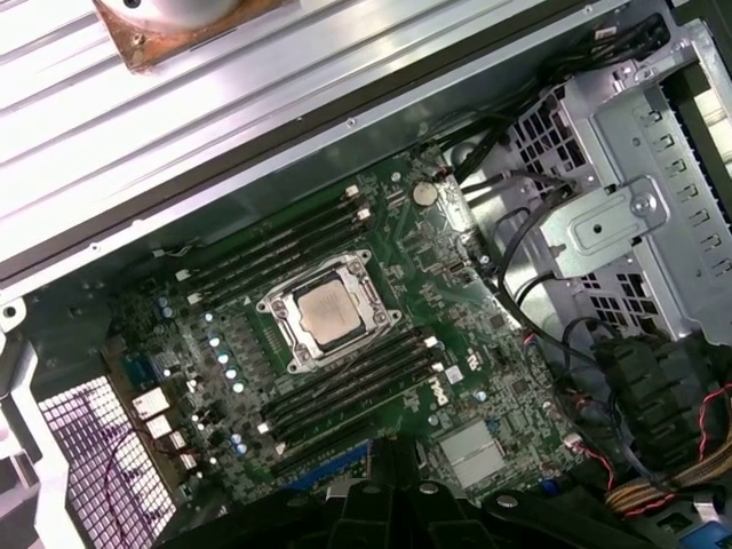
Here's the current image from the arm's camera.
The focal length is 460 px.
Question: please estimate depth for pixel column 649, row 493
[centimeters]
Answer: 31.9 cm.

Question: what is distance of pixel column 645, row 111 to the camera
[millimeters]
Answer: 306 mm.

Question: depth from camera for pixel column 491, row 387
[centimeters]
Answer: 38.4 cm.

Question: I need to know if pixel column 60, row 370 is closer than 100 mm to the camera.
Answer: No.

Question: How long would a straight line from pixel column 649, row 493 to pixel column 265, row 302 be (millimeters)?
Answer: 317 mm.

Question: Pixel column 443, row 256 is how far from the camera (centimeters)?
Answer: 38.2 cm.

